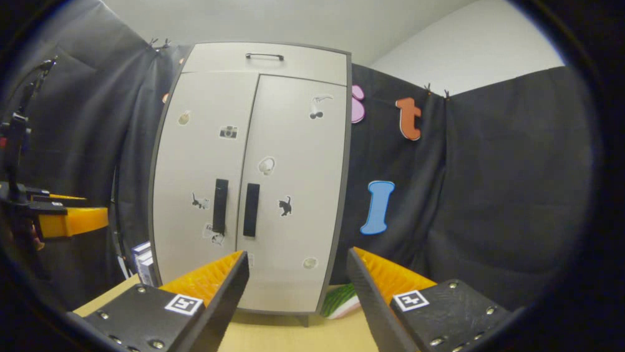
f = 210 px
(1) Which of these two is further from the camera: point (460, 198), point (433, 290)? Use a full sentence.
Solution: Seen from the camera, of point (460, 198) and point (433, 290) the further one is point (460, 198).
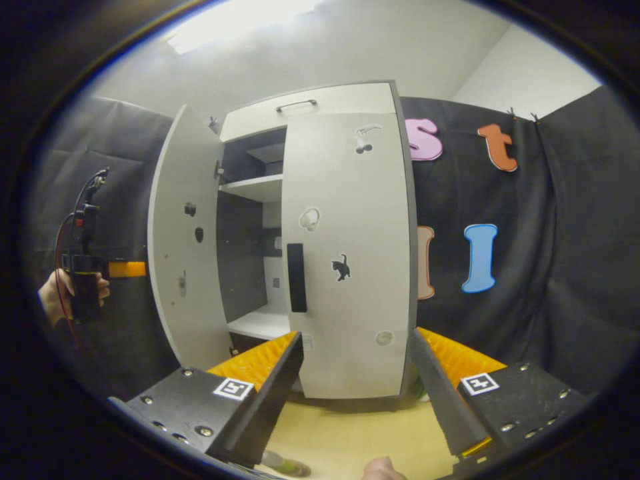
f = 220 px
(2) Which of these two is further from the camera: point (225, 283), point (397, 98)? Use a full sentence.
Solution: Seen from the camera, of point (225, 283) and point (397, 98) the further one is point (225, 283).
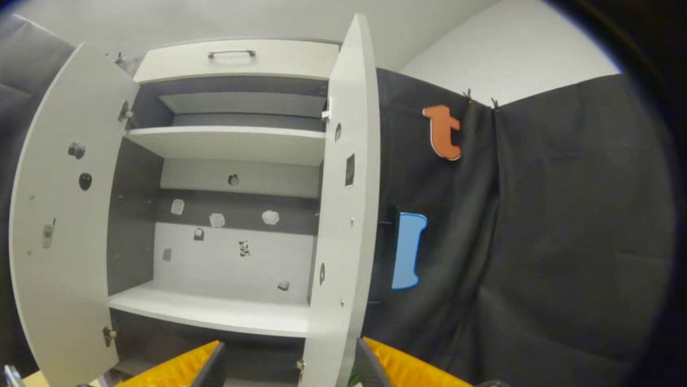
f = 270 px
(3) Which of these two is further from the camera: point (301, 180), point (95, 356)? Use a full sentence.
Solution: Seen from the camera, of point (301, 180) and point (95, 356) the further one is point (301, 180).
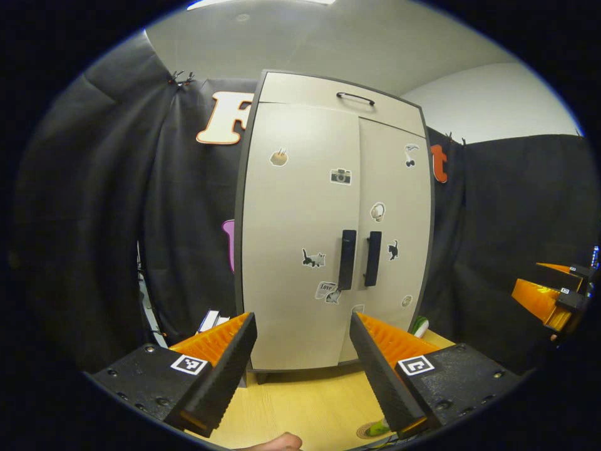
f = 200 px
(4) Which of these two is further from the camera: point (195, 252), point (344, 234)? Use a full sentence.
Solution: Seen from the camera, of point (195, 252) and point (344, 234) the further one is point (195, 252).
